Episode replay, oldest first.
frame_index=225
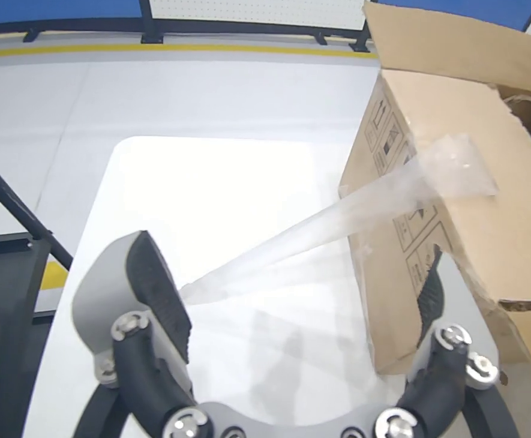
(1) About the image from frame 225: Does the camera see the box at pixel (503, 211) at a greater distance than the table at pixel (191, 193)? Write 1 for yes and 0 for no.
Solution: 0
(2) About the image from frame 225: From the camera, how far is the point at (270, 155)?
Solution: 41.6 cm
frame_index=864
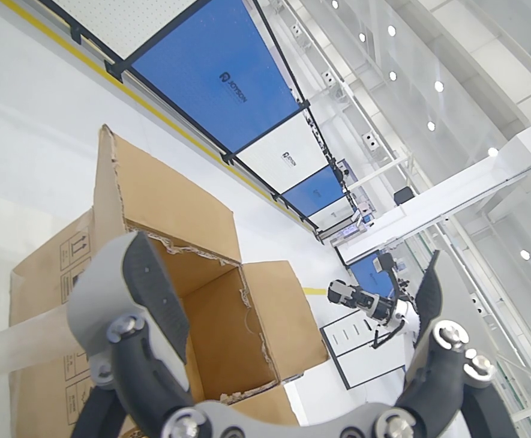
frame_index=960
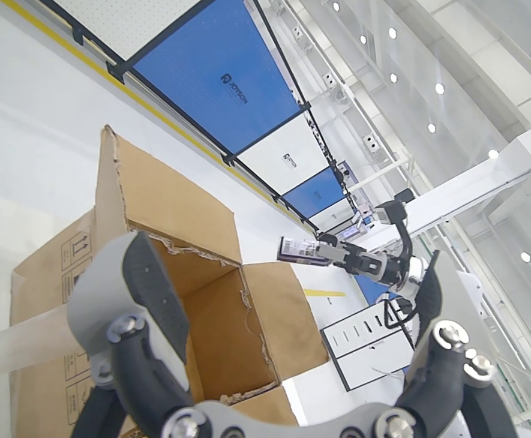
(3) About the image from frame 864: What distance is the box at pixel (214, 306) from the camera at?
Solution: 56.9 cm
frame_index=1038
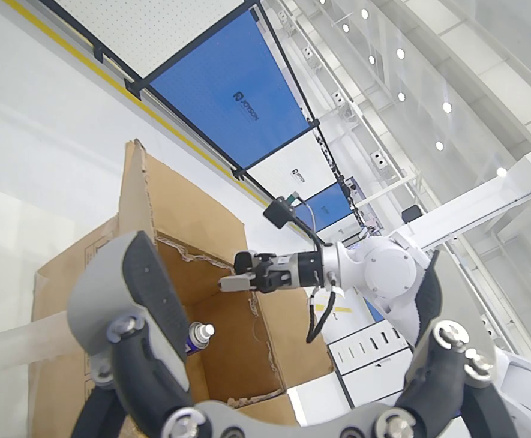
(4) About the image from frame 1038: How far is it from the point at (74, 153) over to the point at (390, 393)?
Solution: 320.5 cm
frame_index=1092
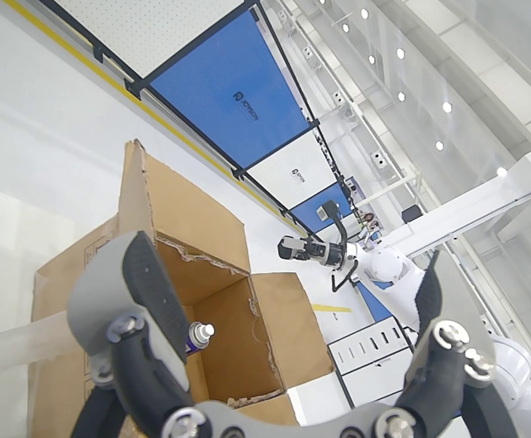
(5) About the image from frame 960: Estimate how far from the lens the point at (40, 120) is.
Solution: 136.1 cm
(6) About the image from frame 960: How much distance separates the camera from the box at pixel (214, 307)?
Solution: 57.0 cm
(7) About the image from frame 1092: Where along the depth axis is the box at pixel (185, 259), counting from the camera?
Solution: 46.2 cm
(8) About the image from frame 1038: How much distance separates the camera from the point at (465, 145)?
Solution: 570.5 cm
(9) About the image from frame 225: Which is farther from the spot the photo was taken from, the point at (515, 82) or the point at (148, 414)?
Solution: The point at (515, 82)
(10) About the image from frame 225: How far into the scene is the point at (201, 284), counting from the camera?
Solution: 28.9 cm
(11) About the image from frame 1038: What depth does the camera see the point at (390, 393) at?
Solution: 262.0 cm
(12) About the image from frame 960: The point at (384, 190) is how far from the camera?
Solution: 692.3 cm
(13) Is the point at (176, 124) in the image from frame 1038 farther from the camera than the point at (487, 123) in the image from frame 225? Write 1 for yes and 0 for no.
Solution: 1
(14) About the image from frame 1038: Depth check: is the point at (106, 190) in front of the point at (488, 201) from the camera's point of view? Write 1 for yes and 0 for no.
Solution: 1
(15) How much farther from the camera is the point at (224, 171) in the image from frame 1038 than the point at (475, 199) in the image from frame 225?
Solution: 296.1 cm
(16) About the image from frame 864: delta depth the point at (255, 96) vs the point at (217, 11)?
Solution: 71.9 cm
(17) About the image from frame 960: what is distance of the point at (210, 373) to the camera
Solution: 52.9 cm
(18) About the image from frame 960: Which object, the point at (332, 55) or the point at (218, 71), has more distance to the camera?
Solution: The point at (332, 55)
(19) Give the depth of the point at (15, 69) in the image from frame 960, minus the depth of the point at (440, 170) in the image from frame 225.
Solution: 120.5 cm
